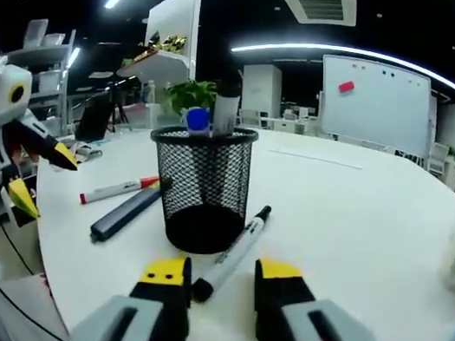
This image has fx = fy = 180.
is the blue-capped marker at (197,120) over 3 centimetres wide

no

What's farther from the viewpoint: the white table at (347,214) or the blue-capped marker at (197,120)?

white table

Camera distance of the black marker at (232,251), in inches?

5.2

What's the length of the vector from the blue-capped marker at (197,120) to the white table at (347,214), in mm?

219

